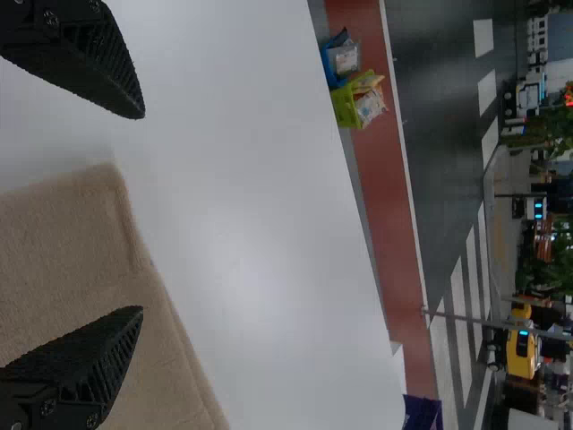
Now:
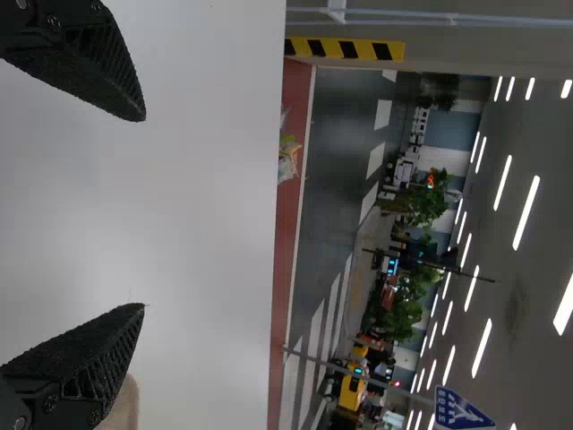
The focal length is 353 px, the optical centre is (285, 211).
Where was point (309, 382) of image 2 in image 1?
[465, 350]
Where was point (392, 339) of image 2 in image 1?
[562, 295]
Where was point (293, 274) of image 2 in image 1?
[415, 231]
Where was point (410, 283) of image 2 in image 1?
[570, 227]
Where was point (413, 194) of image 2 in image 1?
[547, 120]
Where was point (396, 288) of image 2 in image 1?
[552, 237]
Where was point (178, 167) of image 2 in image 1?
out of view
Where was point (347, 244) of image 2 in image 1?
[474, 193]
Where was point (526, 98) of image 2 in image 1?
out of view
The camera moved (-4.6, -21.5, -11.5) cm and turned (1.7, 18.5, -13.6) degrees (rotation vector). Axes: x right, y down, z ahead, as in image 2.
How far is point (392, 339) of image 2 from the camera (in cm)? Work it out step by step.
Match in image 1: (562, 295)
Lens distortion: small
Corrected for the turn = (562, 295) rotated by (-1.7, -18.5, 13.6) degrees = (390, 333)
Shift in y = 333 - 339 = -6 px, too small to triangulate
Depth by eye: about 1065.5 cm
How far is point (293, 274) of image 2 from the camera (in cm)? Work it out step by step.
Match in image 1: (415, 231)
Lens distortion: small
Corrected for the turn = (415, 231) rotated by (-1.7, -18.5, 13.6) degrees = (288, 255)
Shift in y = 255 - 274 = -19 px
Pixels from centre = 255 - 211 = 44 px
Depth = (focal length * move down - pixels from centre * move ahead) / shift = (353 * (-21.5) - 44 * (-11.5)) / (-19) = (-7589.5 - (-506)) / (-19) = -7083.5 / (-19) = 372.8 cm
